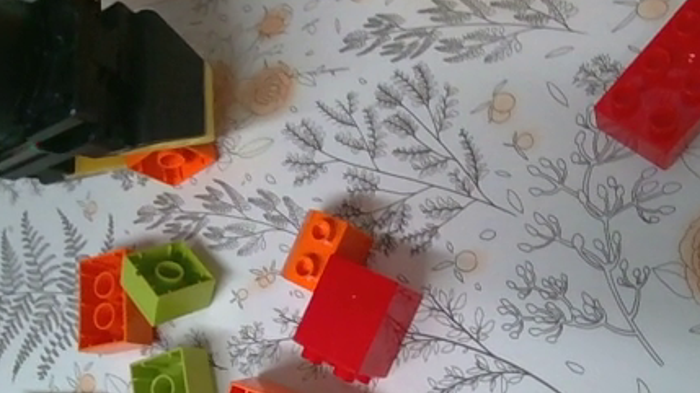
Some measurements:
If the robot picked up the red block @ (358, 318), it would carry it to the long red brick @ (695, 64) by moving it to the right in the frame.
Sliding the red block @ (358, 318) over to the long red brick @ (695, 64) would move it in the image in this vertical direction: up.
